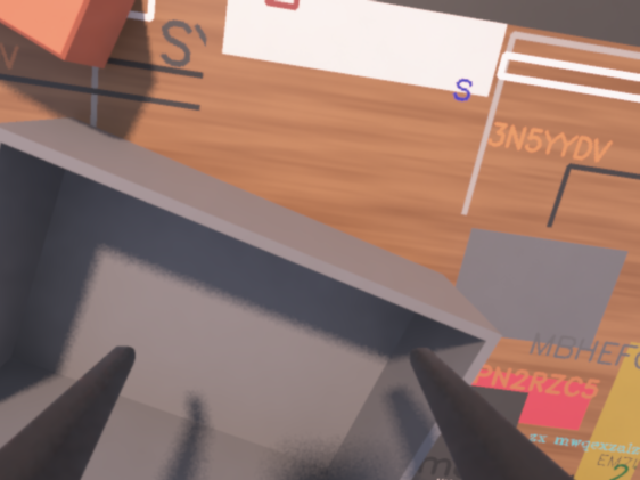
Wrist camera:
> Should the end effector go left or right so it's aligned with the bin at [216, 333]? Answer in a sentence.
To bring the tool in line with the bin at [216, 333], nudge it left.
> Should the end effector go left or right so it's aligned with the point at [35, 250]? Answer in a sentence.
To bring the tool in line with the point at [35, 250], nudge it left.
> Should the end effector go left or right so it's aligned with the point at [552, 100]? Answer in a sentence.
To bring the tool in line with the point at [552, 100], nudge it right.
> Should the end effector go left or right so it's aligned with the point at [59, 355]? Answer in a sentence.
To bring the tool in line with the point at [59, 355], nudge it left.
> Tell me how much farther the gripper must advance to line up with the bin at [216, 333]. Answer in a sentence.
The fingertips would come level with the bin at [216, 333] after a forward move of 8 cm.
